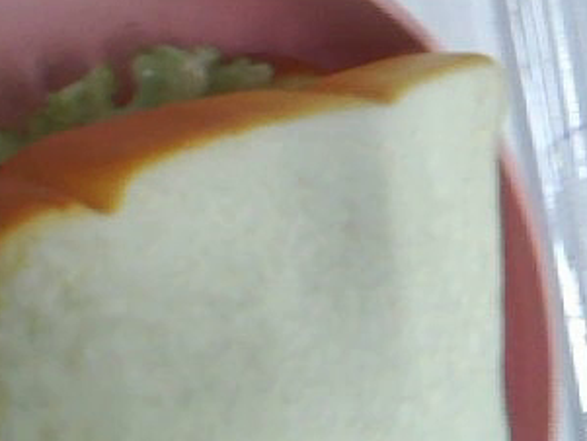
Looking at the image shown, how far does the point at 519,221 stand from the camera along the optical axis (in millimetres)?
231

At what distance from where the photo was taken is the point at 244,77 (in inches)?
7.42

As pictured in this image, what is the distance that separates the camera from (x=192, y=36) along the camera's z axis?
0.20 meters

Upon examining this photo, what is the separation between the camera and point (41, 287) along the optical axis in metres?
0.10

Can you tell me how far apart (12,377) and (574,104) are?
226mm

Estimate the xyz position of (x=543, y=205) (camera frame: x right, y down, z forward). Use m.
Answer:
(0.071, -0.004, 0.284)

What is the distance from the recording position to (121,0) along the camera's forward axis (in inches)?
7.32

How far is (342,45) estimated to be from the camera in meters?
0.21

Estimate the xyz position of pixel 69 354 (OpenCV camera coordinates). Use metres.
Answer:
(-0.024, 0.014, 0.101)

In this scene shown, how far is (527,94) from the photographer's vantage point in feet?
0.91

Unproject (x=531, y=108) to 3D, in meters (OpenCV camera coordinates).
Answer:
(0.066, -0.031, 0.279)

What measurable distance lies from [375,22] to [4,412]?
13.3cm

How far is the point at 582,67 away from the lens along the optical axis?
290 millimetres

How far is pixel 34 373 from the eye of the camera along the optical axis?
0.10m
